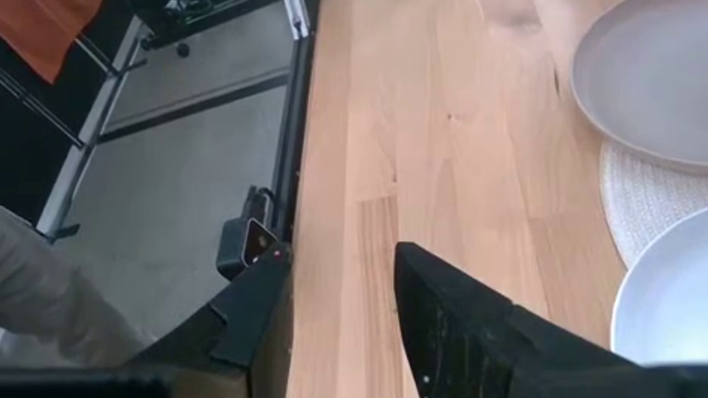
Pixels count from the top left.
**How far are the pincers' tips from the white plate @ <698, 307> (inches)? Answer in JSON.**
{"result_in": 10.2}

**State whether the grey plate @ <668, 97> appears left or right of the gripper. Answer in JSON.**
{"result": "right"}

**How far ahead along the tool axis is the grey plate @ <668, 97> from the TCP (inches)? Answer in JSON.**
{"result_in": 9.6}

